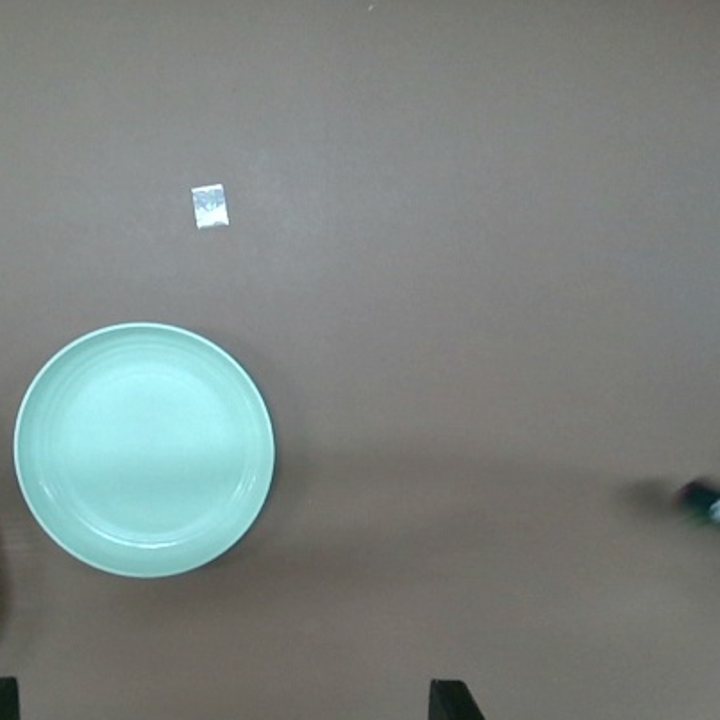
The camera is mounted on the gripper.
[request] Is the pixel column number of the plate at column 143, row 451 higher than that of the image's centre column?
A. yes
B. no
[reply] B
[request] Suppose someone pokes the plate at column 143, row 451 so it slides left in the picture; does it go away from the centre or toward the centre of the frame?
A. away from the centre
B. toward the centre
[reply] A
